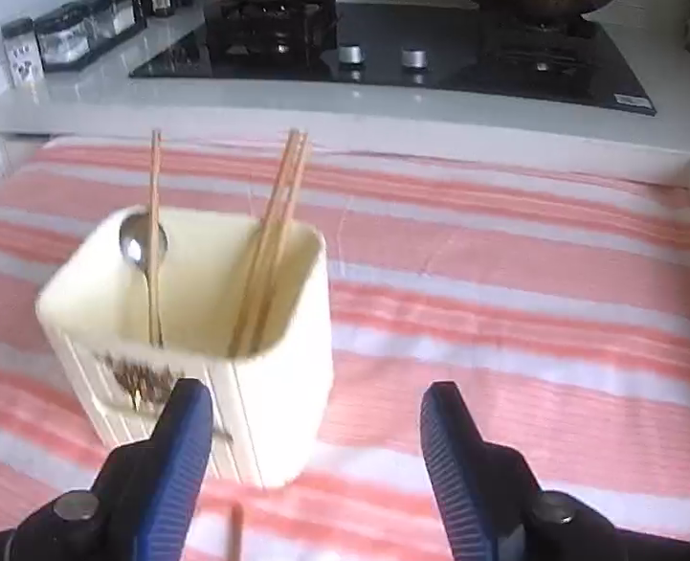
Query: whats closer to the camera point (664, 53) or point (307, 96)
Result: Point (307, 96)
Query: Find the distance between point (210, 110) and the camera.
Result: 704 millimetres
Query: Report the point-to-point distance between point (664, 53) and point (628, 408).
Result: 776 millimetres
Query: I need to know which is nearer the camera, point (185, 259) or point (145, 376).
Result: Point (145, 376)
